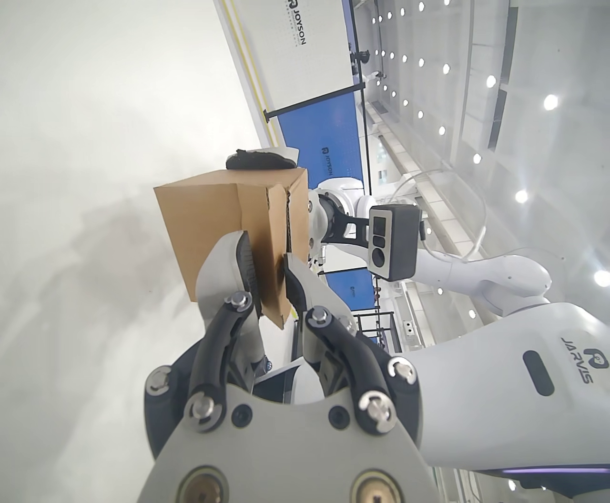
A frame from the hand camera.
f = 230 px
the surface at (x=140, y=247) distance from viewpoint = 0.20 m.
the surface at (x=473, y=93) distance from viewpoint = 4.29 m.
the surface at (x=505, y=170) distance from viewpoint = 4.24 m.
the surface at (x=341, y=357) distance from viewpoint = 0.07 m.
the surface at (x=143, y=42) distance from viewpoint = 0.22 m.
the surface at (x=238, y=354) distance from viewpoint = 0.08 m.
